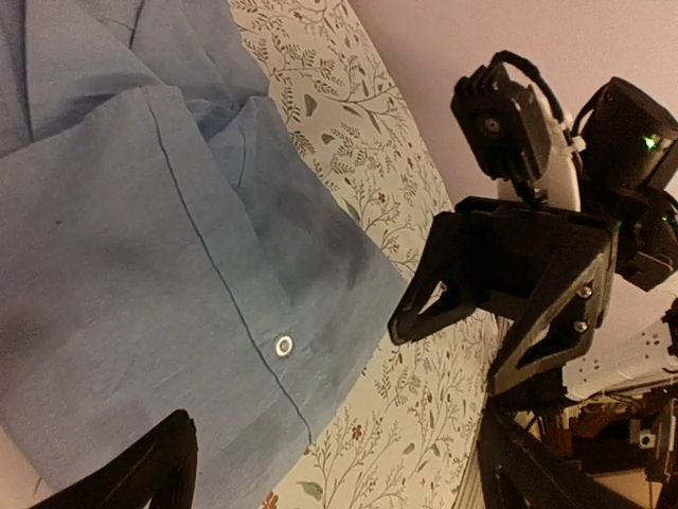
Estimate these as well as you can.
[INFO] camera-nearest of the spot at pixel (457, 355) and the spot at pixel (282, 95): spot at pixel (282, 95)
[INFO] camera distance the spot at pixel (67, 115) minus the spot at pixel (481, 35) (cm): -36.1
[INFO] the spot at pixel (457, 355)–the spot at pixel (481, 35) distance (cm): 51.4
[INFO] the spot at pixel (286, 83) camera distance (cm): 32.5
